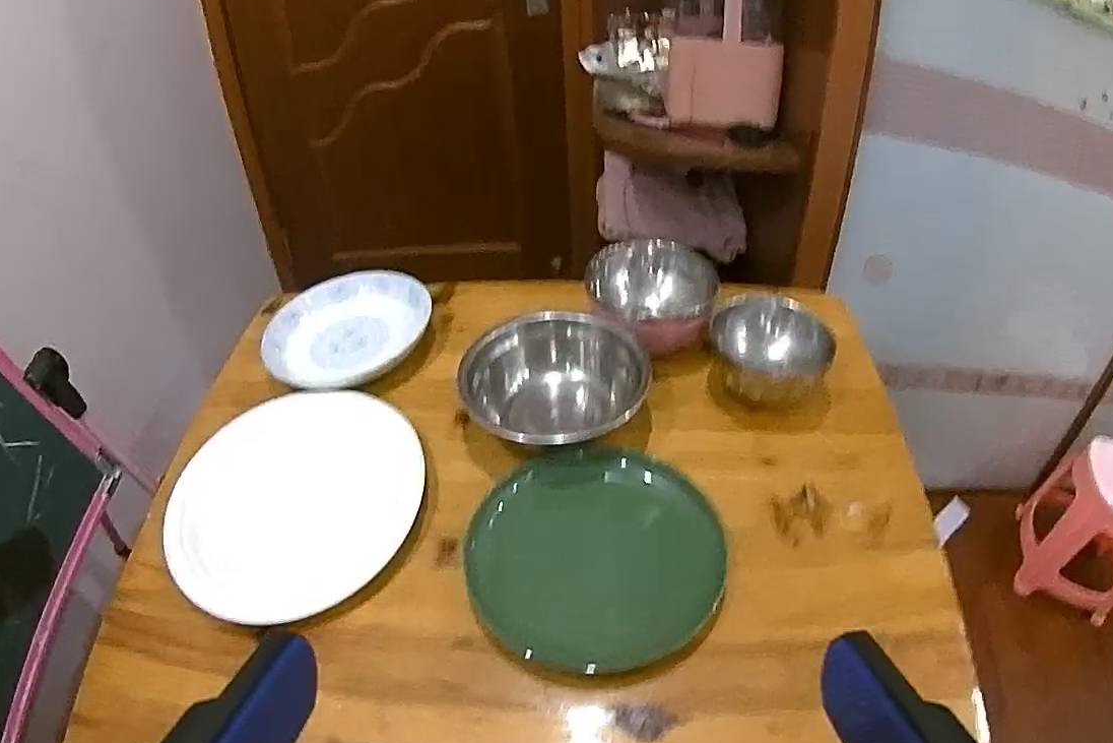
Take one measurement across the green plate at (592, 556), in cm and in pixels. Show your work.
Actual span ~ 17.5 cm
Opposite edges: (464, 561), (725, 561)
Span in pixels = 725 - 464 = 261 px
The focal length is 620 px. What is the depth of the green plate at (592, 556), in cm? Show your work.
Depth = focal length * actual span / span in pixels = 620 * 17.5 / 261 = 41.6 cm
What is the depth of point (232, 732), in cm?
7.9
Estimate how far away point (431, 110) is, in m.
1.292
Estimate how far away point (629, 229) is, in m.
1.103
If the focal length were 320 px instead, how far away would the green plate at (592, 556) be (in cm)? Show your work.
Depth = focal length * actual span / span in pixels = 320 * 17.5 / 261 = 21.5 cm
